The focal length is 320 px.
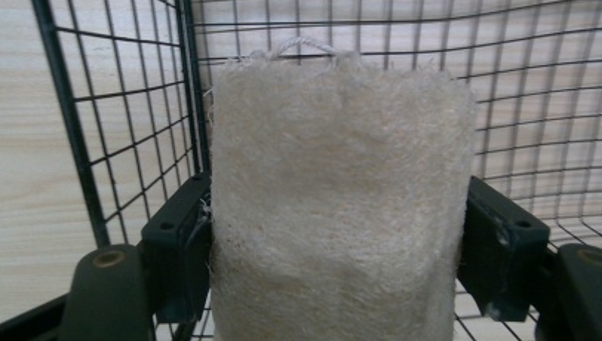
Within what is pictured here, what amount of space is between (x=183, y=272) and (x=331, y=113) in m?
0.04

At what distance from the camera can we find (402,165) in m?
0.06

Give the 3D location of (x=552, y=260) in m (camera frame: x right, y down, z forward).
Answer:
(0.053, 0.019, 0.068)

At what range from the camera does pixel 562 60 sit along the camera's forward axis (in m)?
0.15

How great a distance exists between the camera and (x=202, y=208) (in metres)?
0.08

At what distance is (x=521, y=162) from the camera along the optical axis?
0.527 ft

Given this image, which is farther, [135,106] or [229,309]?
[135,106]

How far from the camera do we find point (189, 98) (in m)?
0.14

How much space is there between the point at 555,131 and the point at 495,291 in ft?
0.41

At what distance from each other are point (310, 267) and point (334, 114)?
0.102 feet

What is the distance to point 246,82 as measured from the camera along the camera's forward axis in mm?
62

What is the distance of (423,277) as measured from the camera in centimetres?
6.8

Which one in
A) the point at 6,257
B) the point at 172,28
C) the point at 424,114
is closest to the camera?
the point at 424,114

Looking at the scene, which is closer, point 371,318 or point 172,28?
point 371,318

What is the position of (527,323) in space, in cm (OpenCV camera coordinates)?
(13.4, 9.1, 19.2)

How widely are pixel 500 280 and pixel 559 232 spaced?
142 millimetres

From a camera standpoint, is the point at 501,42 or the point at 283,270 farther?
the point at 501,42

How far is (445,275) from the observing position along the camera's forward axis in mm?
74

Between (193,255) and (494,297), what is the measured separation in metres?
0.07

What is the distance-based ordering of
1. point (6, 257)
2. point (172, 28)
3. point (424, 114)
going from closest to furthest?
point (424, 114) < point (172, 28) < point (6, 257)

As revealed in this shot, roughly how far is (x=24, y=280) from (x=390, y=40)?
21.6 cm

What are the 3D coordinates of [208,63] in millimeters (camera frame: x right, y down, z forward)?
(-39, -46, 136)

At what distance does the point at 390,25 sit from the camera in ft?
0.45
